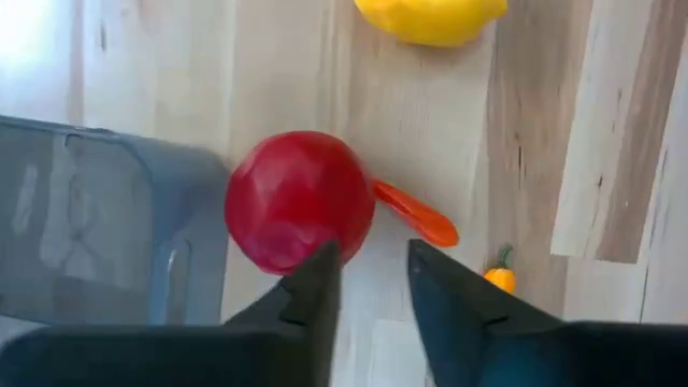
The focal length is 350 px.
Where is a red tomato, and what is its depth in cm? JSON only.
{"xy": [296, 199], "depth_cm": 13.5}
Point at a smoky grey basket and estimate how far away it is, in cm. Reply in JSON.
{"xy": [86, 226], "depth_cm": 20.6}
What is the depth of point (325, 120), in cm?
18.7
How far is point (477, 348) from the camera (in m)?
0.064
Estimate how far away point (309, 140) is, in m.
0.144
